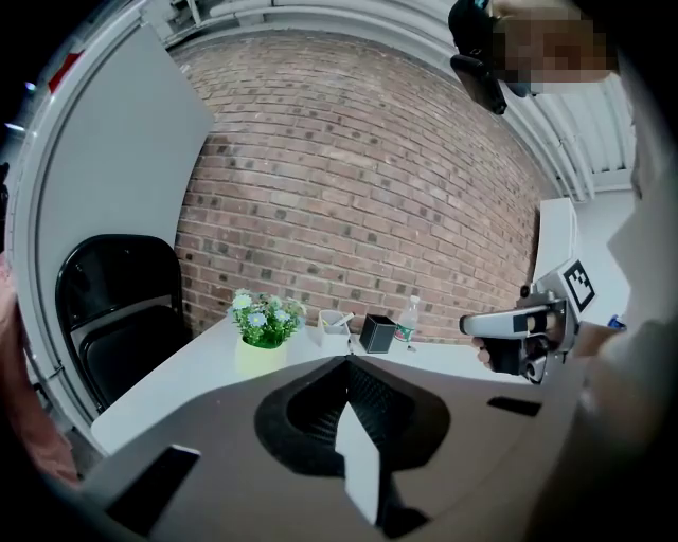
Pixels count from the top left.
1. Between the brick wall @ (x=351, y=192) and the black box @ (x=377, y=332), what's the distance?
52.7 cm
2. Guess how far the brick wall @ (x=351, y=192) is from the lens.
58.3 cm
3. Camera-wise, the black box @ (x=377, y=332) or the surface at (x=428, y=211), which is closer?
the black box @ (x=377, y=332)
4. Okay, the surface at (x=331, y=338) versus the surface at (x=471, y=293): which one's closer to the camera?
the surface at (x=331, y=338)
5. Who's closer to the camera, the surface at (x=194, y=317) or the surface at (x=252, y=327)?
the surface at (x=252, y=327)
